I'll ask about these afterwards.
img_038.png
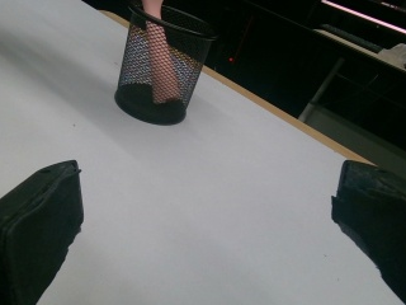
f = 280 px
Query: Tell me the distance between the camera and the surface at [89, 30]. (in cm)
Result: 44.3 cm
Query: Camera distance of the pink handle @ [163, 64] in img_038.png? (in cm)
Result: 25.2 cm
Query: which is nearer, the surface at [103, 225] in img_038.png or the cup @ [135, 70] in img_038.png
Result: the surface at [103, 225] in img_038.png
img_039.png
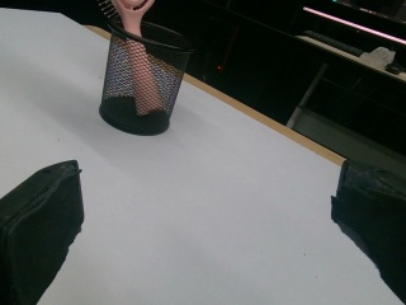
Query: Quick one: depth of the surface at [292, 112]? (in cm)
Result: 172.8 cm
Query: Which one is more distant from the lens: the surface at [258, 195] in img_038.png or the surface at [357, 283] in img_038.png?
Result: the surface at [258, 195] in img_038.png
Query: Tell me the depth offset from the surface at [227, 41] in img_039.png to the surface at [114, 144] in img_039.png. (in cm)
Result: -156.1 cm
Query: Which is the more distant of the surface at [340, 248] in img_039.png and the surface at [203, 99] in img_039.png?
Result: the surface at [203, 99] in img_039.png
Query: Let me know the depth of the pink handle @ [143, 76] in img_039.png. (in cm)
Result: 26.1 cm
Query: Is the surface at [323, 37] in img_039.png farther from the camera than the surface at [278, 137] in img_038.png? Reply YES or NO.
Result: YES
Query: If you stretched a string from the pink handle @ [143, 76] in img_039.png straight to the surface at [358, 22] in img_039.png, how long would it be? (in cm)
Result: 153.0 cm
